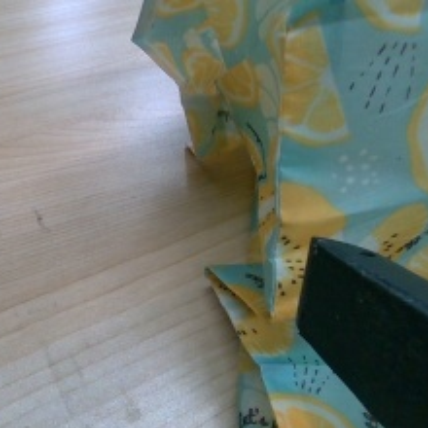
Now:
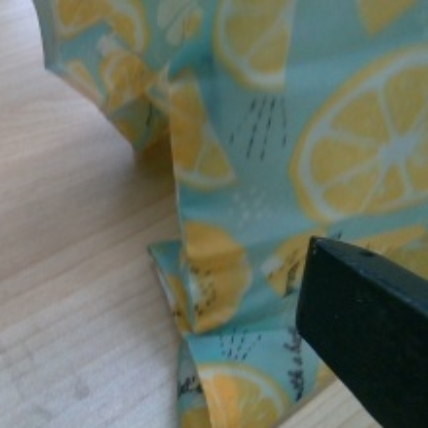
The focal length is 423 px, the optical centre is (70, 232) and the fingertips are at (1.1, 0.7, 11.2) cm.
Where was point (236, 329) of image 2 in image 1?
[307, 358]
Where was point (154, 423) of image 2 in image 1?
out of view
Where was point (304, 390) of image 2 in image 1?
out of view
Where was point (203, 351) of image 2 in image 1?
[275, 378]
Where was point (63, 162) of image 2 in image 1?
[116, 180]
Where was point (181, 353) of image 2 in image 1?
[242, 381]
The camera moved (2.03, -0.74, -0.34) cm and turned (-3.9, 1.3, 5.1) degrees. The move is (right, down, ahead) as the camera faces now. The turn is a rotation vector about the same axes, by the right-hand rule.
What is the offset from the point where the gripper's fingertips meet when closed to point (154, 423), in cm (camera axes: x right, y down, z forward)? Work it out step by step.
In image 1: out of view, so can't triangulate
Depth ≈ 15.2 cm
Right of the camera = (x - centre x) · depth / focal length = (154 - 70) · 15.2 / 423 = 3.0 cm
Down from the camera = (y - centre y) · depth / focal length = (423 - 232) · 15.2 / 423 = 6.9 cm
Offset = (right, down, depth) - fingertips = (3.0, 6.9, 15.2) - (1.1, 0.7, 11.2) = (1.9, 6.2, 4.0) cm
If I closed now, would that point be between the fingertips? no
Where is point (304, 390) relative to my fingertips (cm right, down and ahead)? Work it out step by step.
In image 1: out of view, so can't triangulate
Depth ≈ 14.5 cm
Right of the camera = (x - centre x) · depth / focal length = (304 - 70) · 14.5 / 423 = 8.0 cm
Down from the camera = (y - centre y) · depth / focal length = (390 - 232) · 14.5 / 423 = 5.4 cm
Offset = (right, down, depth) - fingertips = (8.0, 5.4, 14.5) - (1.1, 0.7, 11.2) = (6.9, 4.7, 3.3) cm
If I closed now, would that point be between the fingertips? no
